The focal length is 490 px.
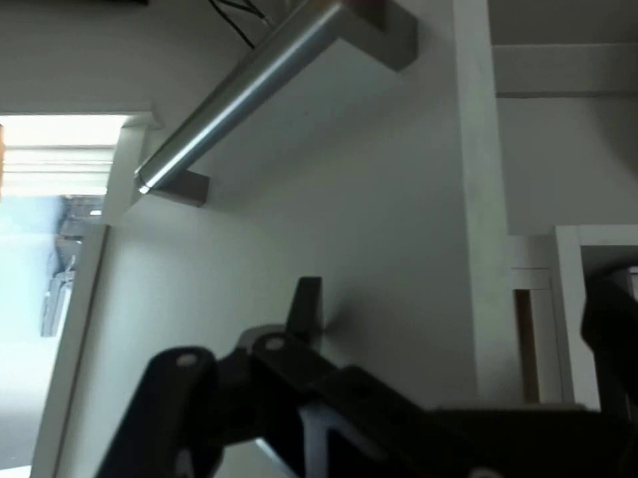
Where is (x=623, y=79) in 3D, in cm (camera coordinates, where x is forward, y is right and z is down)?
(83.7, 54.8, -28.9)

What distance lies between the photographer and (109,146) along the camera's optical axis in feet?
3.26

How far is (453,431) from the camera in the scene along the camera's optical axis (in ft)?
0.25

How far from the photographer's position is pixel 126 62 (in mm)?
986

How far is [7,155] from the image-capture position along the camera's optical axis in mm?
1046

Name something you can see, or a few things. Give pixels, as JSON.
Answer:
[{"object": "cabinet door", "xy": [330, 198]}]

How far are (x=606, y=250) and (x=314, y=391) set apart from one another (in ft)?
1.28

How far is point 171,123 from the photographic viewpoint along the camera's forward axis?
0.93 metres

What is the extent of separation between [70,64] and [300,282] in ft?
3.41

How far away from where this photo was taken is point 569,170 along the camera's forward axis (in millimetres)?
809

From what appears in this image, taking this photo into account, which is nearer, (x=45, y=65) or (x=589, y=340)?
(x=589, y=340)

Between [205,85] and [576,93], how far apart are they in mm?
686

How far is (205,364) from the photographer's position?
107 millimetres

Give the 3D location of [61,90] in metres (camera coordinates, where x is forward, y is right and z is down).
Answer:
(0.982, -0.490, -0.285)

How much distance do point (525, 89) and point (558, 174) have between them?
170 mm

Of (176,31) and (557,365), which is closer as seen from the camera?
(557,365)

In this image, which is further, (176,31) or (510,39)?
(176,31)

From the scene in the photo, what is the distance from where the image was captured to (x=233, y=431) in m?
0.12
